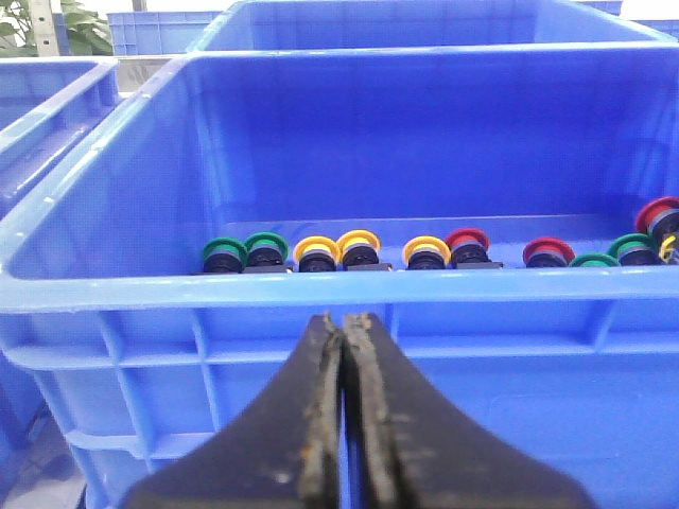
Which has the larger depth value, point (449, 436) or point (201, 348)?
point (201, 348)
Point (86, 310) from point (524, 158), distance?
approx. 40.7 cm
If I'm looking through this camera, how far away is point (524, 158)?
approx. 47.2 cm
What distance separates point (86, 310) from the camera?
approx. 15.9 cm
Depth check: is point (499, 330) in front of point (282, 179) from the camera's point of view?
yep
I'm wondering how far point (282, 179) is from point (201, 348).
approx. 31.4 cm
How much distance separates the camera from point (186, 58)?
approx. 41.4 cm
Between point (449, 436) and point (499, 330), how far is it?
approx. 11.9 cm
